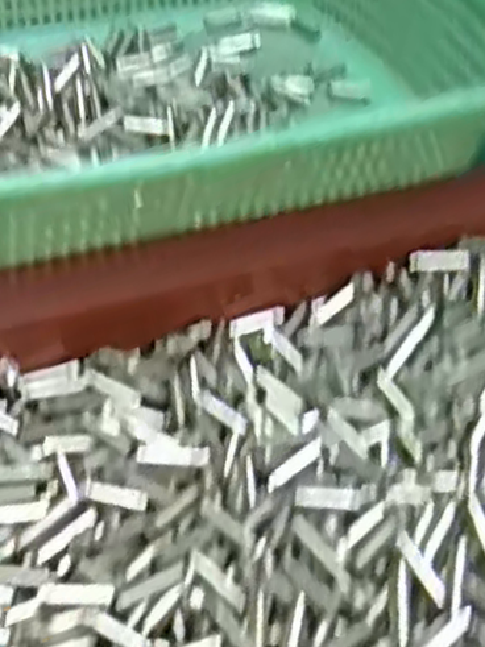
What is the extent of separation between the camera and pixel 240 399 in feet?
1.119

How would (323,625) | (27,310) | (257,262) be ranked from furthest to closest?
(257,262), (27,310), (323,625)

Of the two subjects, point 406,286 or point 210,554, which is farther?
point 406,286

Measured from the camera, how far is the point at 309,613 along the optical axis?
11.16 inches

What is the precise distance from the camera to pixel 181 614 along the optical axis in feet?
0.947

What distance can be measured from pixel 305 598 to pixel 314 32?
1.035ft

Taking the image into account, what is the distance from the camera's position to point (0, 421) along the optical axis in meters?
0.325

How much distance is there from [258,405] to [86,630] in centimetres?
9.6

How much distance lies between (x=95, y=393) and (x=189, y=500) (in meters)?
0.054

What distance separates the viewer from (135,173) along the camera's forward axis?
30.6 cm

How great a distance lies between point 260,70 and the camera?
481 mm

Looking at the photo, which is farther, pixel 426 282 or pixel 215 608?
pixel 426 282

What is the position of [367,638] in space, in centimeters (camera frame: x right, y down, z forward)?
(3.3, 8.5, 28.2)

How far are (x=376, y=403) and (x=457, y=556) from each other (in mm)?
72

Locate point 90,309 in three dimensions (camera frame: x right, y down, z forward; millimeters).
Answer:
(-51, -5, 330)

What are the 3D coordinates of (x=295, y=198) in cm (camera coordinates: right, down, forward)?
(1.9, -4.6, 36.4)

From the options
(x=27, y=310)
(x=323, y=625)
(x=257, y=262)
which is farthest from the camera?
(x=257, y=262)

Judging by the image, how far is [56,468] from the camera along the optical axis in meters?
0.313

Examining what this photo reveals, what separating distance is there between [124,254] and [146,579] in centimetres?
11.1

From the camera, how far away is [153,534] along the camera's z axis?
29.9 cm

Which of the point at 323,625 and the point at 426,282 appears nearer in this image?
the point at 323,625

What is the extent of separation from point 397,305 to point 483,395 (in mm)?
45

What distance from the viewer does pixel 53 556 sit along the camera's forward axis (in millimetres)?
296
